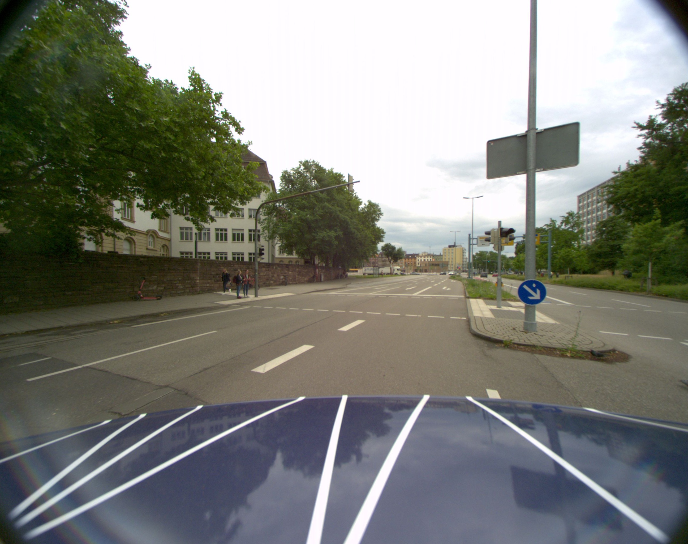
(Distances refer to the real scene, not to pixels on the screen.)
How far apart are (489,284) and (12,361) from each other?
24213mm

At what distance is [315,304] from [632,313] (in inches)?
526

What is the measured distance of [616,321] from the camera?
821cm

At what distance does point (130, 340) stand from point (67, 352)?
42.7 inches

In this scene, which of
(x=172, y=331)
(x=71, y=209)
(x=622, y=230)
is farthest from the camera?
(x=622, y=230)

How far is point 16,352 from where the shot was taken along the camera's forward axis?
5.39 metres

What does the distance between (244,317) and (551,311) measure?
39.9ft

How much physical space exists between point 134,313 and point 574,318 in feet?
54.1

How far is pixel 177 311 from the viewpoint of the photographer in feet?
33.9

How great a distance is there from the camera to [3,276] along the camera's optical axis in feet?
27.1

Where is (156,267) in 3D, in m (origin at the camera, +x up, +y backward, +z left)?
(0.40, -12.99, 10.16)

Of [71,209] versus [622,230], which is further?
[622,230]

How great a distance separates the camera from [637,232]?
656 inches

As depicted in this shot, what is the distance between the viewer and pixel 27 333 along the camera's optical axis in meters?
6.79

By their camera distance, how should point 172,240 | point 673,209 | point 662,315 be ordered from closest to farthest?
point 662,315
point 673,209
point 172,240

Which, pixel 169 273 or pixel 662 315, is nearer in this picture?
pixel 662 315

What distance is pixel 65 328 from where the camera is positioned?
24.1 feet

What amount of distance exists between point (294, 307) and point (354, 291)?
9168 mm

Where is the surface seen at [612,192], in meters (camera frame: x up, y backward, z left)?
(8.44, -24.87, -27.51)

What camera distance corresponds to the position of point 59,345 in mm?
5959

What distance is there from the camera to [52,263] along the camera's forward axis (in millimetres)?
9382

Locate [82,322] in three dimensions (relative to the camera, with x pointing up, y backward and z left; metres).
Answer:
(-1.60, -8.12, 8.85)

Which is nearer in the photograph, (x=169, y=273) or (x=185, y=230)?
(x=169, y=273)
